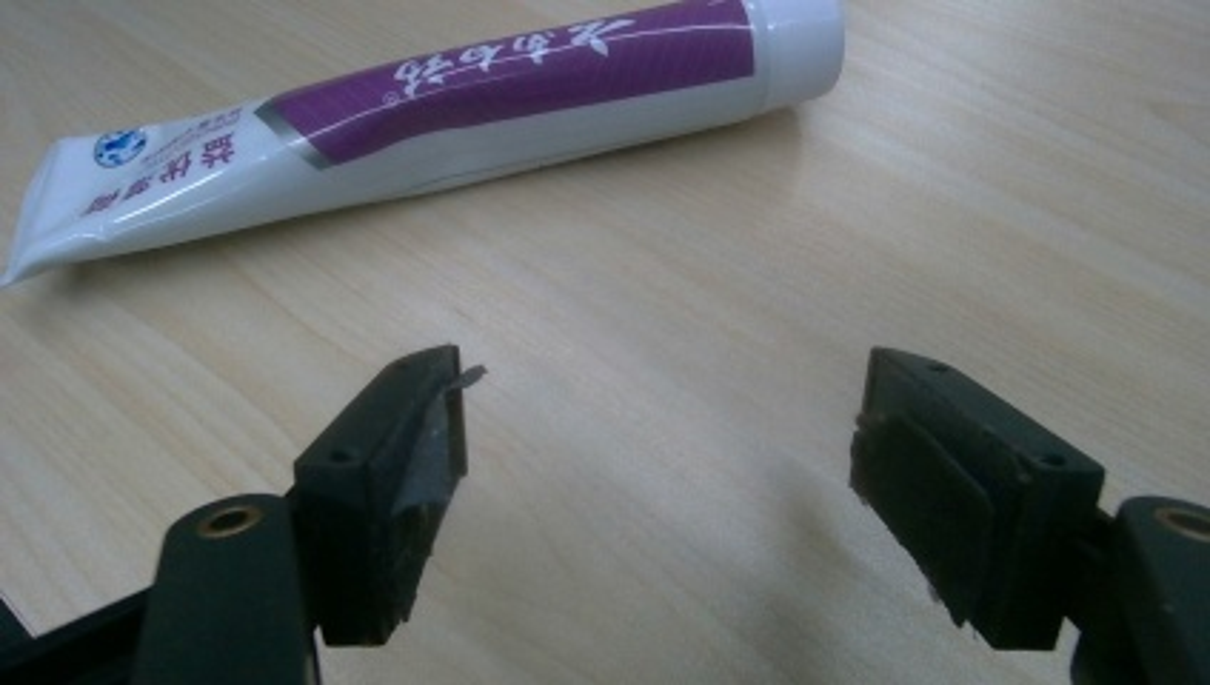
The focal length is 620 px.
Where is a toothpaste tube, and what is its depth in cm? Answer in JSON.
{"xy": [443, 121], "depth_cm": 13.9}
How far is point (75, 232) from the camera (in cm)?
13.6
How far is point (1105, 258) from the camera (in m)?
0.149
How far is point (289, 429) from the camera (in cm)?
13.4
